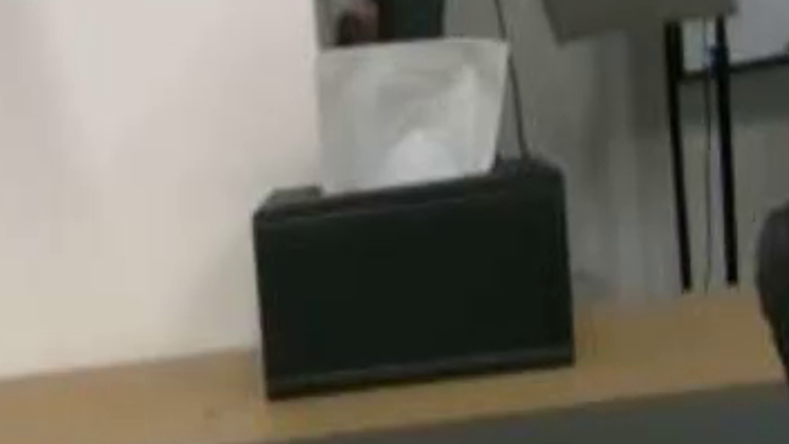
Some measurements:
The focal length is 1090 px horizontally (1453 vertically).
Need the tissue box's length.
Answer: I'd put the tissue box at 0.197 meters.
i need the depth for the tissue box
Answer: The depth is 0.702 meters.
